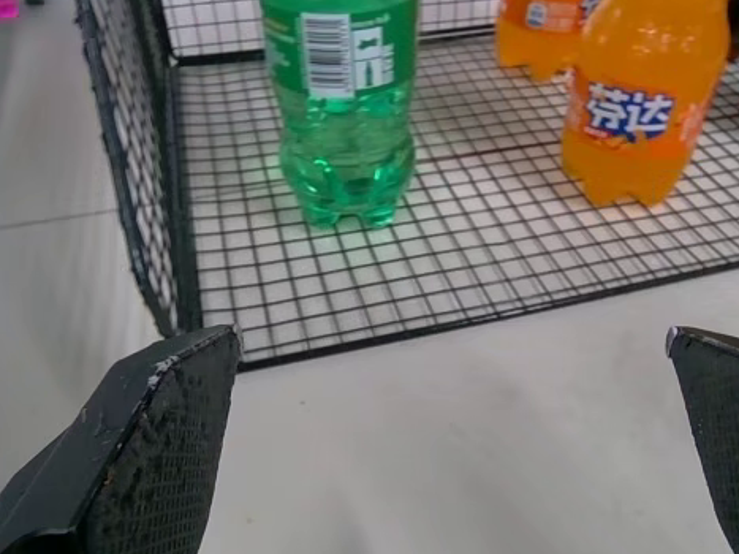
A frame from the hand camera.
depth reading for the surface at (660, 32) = 24.1 cm
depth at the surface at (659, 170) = 27.2 cm
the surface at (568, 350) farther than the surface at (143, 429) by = 16.7 cm
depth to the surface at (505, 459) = 20.1 cm
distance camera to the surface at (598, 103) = 26.4 cm
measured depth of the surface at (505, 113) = 36.5 cm
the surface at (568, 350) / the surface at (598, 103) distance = 10.9 cm
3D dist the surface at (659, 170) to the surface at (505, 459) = 15.4 cm
